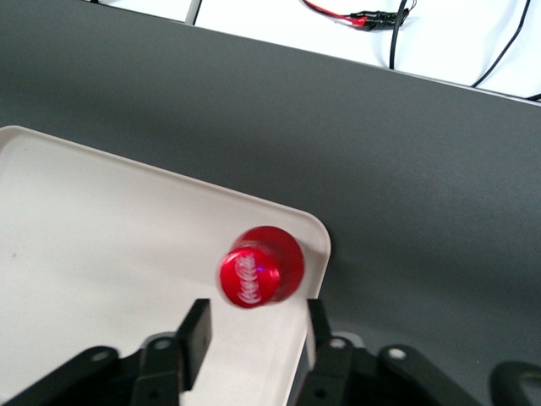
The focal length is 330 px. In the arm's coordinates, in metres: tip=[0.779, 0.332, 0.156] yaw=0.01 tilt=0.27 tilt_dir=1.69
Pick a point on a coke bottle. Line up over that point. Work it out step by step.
Coke bottle: pixel (260, 276)
Going straight down, the gripper lands at: (271, 280)
Gap right in the image ≈ 0.004 m
Gap up in the image ≈ 0.020 m
Image right, in the arm's axes = (cos(yaw), sin(yaw)) = (cos(0.01), sin(0.01)) = (1.000, 0.010)
Image up, in the arm's axes = (-sin(yaw), cos(yaw)) = (-0.010, 1.000)
Move = gap right × image right + gap up × image up = 0.004 × (1.000, 0.010) + 0.020 × (-0.010, 1.000) = (0.004, 0.020) m
Target = tip + move = (0.779, 0.332) + (0.004, 0.020) = (0.783, 0.352) m
Distance to move = √(0.004² + 0.020²) = 0.02040 m
Lined up to begin with (within 0.02 m)? 0.02040 ≥ 0.02, so no
